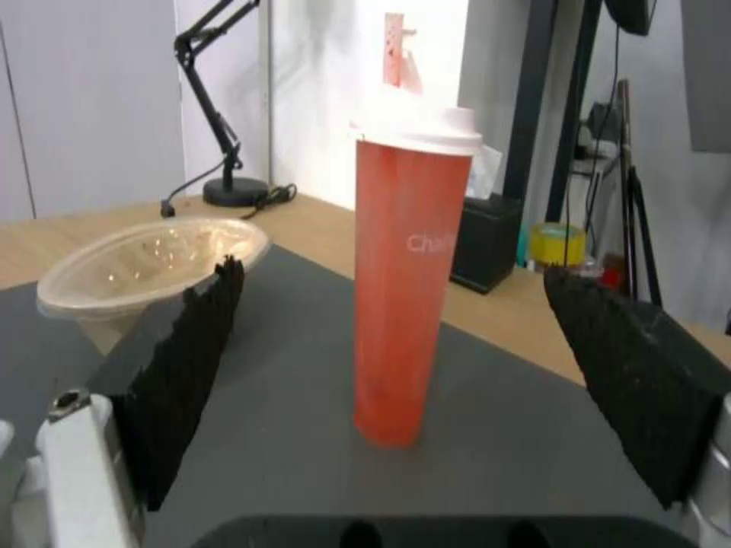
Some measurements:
How far is the cup at pixel (x=408, y=289) from where the picture was taken, in millimeters? A rough figure will do.
Looks like 242 millimeters.
checking depth order, the spot at (x=583, y=58) or the spot at (x=470, y=60) nearer the camera?
The spot at (x=470, y=60) sits closer.
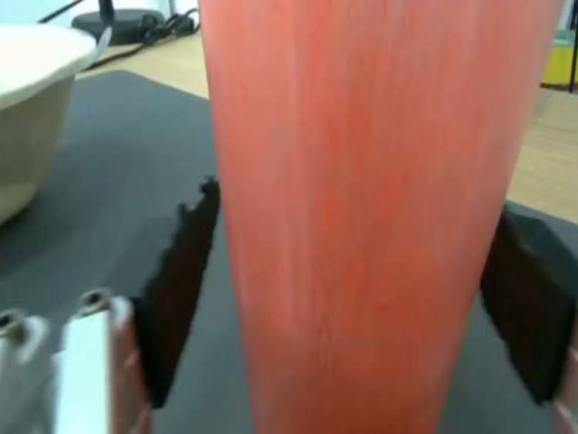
How far is the spot at (x=307, y=267) from where the picture was taken, in millimeters? A rough figure will do.
Looks like 77 millimeters.
checking depth order, the spot at (x=120, y=226) or the spot at (x=191, y=414) nearer the camera?
The spot at (x=191, y=414) sits closer.
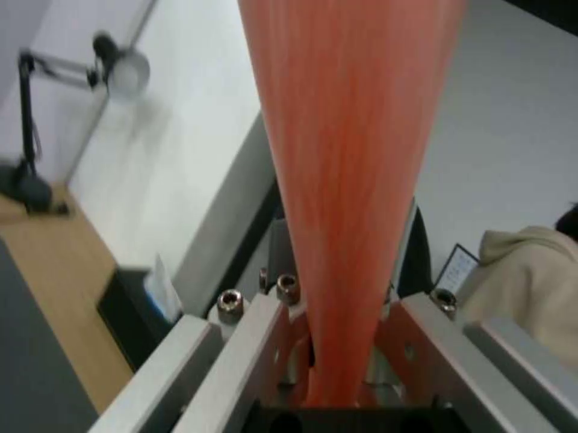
How far is the spot at (x=171, y=316) from where the picture was taken, in millimeters? A rough figure will do.
Looks like 690 millimeters.
checking depth order, the spot at (x=233, y=42) or the spot at (x=87, y=296) nearer the camera?
The spot at (x=87, y=296) sits closer.
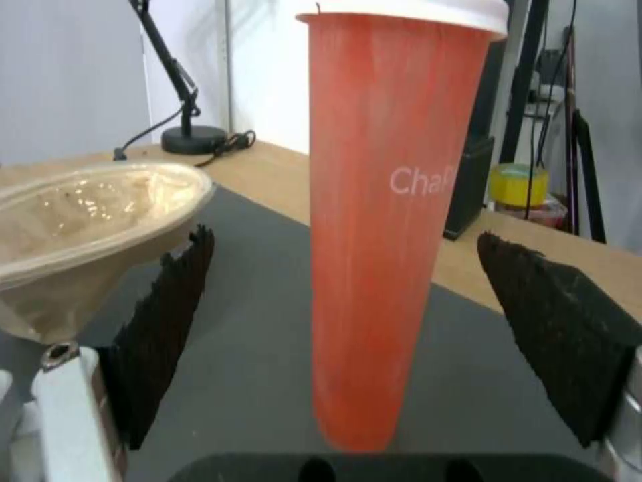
How far is the cup at pixel (x=380, y=221) from where the picture was taken, in millimeters? A rough figure will do.
Looks like 137 millimeters.
checking depth order, the spot at (x=510, y=276) or the spot at (x=149, y=80) nearer the camera?
The spot at (x=510, y=276) sits closer.
